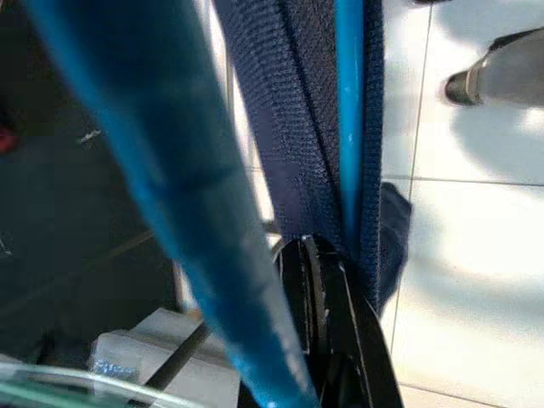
1. Depth-wise, the surface at (455,40) or the surface at (178,141): which comes first? Reply in plain English.
That's the surface at (178,141).
2. For the surface at (289,160) and the surface at (349,47), whose distance to the camera is larger? Reply in plain English.
The surface at (289,160) is further away.
3. What's the spatial distance between the surface at (455,40) and the surface at (289,160)? Answer in cm. Round it. Reply in plain English.
Straight line: 67 cm.
